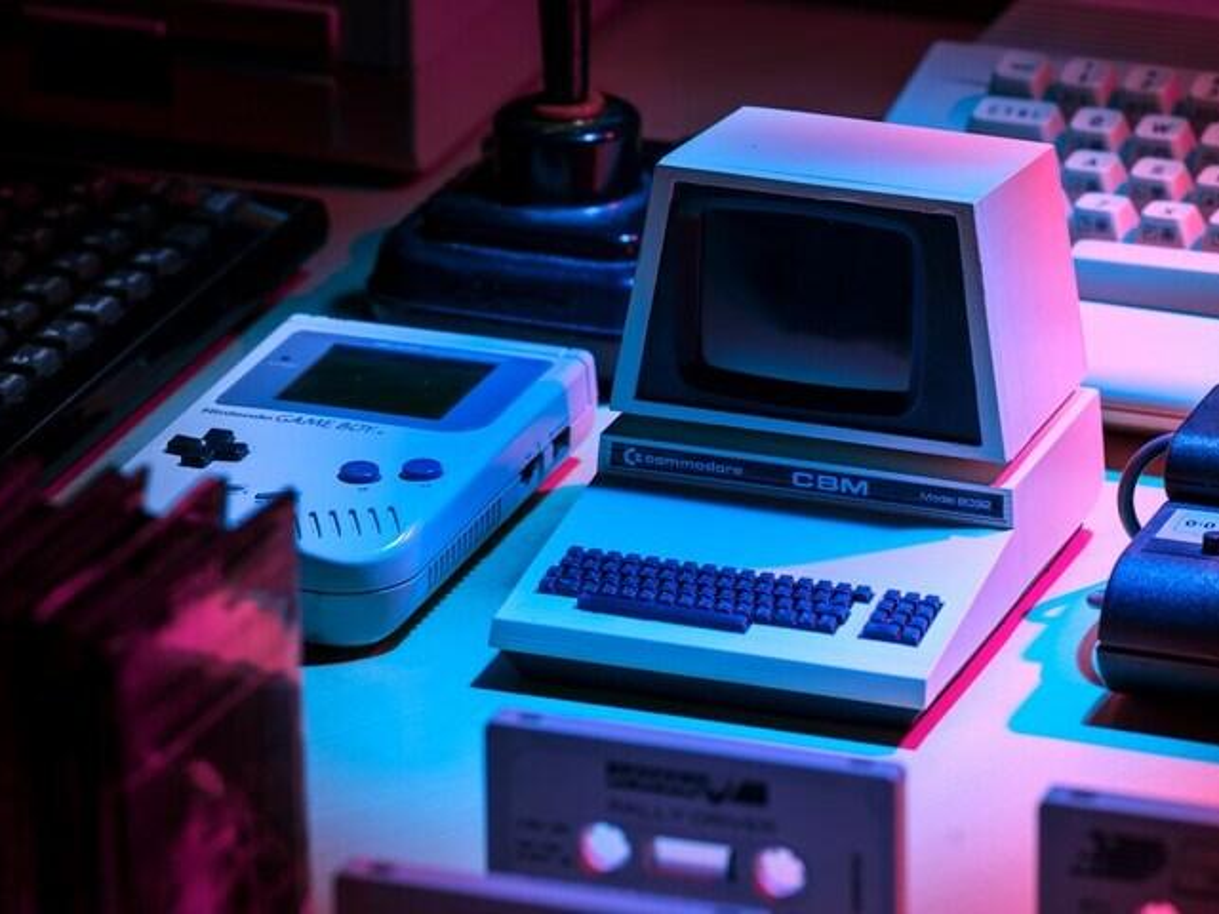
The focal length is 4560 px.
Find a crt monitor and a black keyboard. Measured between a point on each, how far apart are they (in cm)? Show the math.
Crt monitor: at (854, 288), depth ≈ 117.5 cm
Black keyboard: at (728, 596), depth ≈ 114.3 cm
Difference across the image ≈ 8.5 cm
Depth difference = 117.5 − 114.3 = 3.2 cm
Total distance = √(difference across the image² + depth difference²) = √(8.5² + 3.2²) = 9.1 cm
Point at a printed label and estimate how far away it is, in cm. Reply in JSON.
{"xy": [808, 480], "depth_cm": 118.2}
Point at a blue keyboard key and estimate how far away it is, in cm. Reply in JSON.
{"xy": [663, 612], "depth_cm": 113.9}
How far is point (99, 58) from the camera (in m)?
1.461
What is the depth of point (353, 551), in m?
1.159
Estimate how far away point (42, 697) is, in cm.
94.7
